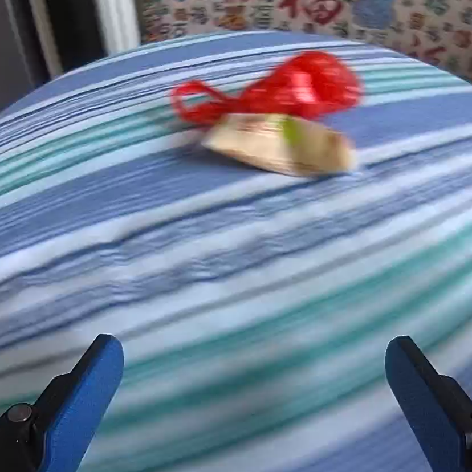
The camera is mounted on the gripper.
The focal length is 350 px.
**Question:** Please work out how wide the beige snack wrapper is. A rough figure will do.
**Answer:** about 4 cm

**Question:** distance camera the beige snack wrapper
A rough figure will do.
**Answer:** about 20 cm

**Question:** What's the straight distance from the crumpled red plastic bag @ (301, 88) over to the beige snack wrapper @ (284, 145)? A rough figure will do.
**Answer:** about 4 cm

